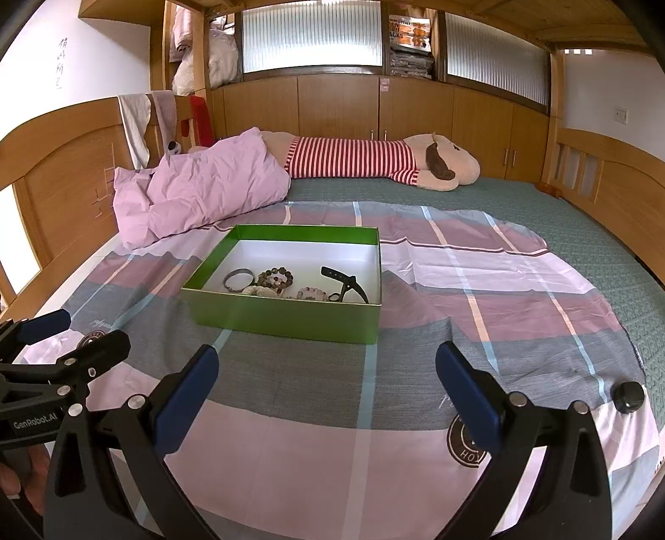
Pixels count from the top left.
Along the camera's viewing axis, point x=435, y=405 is 10.0 inches out.
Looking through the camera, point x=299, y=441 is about 8.9 inches away.
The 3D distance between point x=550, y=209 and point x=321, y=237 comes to 42.1 inches.
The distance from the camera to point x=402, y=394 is 10.7 inches.
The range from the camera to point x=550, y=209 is 32.9 inches.
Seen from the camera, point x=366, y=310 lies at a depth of 11.7 inches.
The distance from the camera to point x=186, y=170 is 25.1 inches.
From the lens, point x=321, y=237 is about 18.9 inches away.
